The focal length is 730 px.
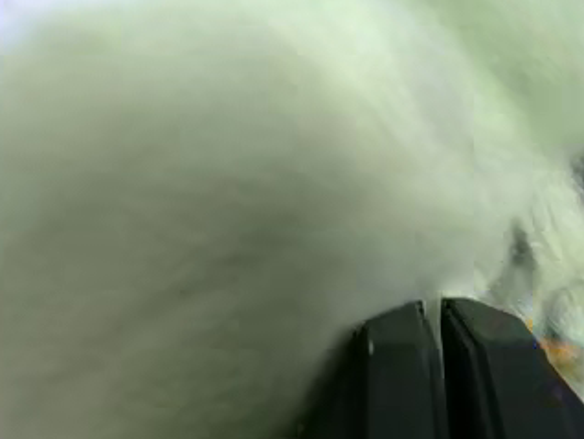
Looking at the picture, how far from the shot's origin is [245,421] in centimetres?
7.6

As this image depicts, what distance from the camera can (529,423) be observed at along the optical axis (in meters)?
0.064

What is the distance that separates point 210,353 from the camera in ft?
0.253

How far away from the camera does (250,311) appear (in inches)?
3.06

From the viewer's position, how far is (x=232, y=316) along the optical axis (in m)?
0.078

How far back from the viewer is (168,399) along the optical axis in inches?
3.02

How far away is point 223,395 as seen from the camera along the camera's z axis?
0.076 m
